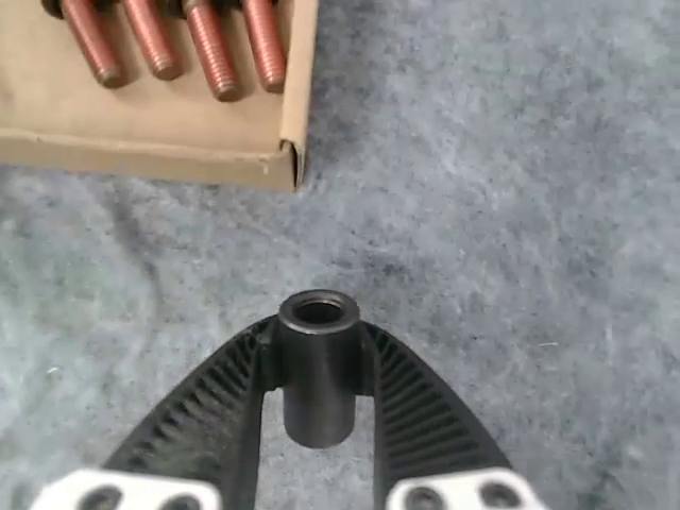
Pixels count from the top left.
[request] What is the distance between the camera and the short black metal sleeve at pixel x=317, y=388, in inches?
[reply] 4.6 in
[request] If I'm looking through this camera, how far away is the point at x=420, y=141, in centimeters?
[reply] 16.4 cm
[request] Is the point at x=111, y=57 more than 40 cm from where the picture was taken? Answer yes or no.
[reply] no
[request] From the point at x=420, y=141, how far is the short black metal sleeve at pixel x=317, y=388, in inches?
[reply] 3.6 in
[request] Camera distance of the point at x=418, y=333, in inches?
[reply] 5.9 in
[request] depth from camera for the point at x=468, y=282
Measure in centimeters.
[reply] 15.3 cm
